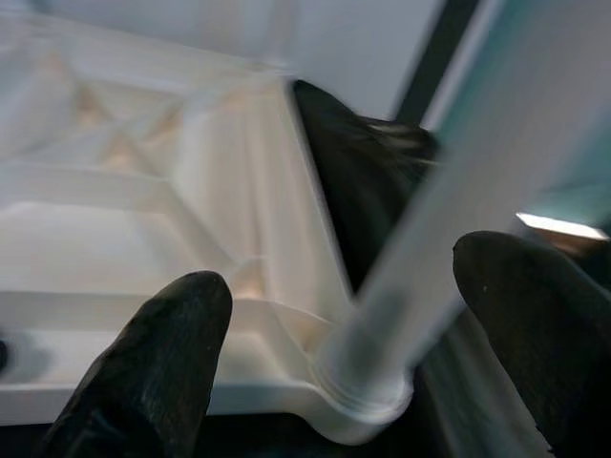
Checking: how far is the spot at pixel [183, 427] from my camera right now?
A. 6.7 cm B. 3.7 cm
A
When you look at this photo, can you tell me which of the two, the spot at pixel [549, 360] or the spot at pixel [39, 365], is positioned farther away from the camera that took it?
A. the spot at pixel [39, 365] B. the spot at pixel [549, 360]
A
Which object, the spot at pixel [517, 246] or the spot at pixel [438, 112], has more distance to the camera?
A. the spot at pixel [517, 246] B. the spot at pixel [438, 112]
B
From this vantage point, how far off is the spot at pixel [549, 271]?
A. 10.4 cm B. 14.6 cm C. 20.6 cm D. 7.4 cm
D
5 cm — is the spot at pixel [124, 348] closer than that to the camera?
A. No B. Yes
A
